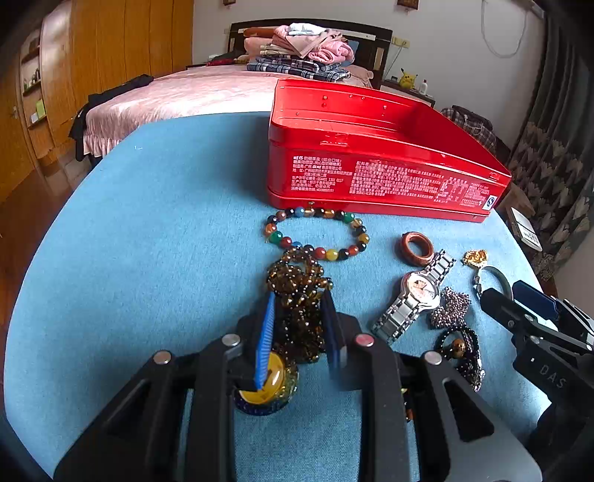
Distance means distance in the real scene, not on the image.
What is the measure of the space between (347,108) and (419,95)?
1.724m

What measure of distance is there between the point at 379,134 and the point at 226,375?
1.208 feet

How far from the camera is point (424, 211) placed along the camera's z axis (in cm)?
18.2

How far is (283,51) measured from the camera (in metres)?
0.982

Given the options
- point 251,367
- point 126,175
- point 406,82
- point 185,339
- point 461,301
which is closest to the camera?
point 251,367

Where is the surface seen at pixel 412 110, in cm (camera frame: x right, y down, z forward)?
(19.1, -22.4, 30.1)

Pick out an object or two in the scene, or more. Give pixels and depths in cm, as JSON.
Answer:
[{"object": "round yellow bead", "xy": [273, 378], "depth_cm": 8.5}, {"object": "blue cloth", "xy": [167, 223], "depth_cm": 15.6}, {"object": "big red metal tin", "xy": [371, 163], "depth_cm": 14.6}]

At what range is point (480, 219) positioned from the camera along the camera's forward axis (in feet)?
0.632

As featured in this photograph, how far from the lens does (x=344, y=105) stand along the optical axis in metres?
0.305

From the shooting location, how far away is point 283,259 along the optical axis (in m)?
0.140

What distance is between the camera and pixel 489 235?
185 millimetres

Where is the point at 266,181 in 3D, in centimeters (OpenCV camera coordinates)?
(-2.9, -5.7, 20.0)

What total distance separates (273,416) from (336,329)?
0.056 meters

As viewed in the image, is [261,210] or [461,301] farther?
[261,210]

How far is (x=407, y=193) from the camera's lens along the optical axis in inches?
6.54

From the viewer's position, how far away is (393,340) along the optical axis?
112mm

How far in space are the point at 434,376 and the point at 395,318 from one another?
64 mm
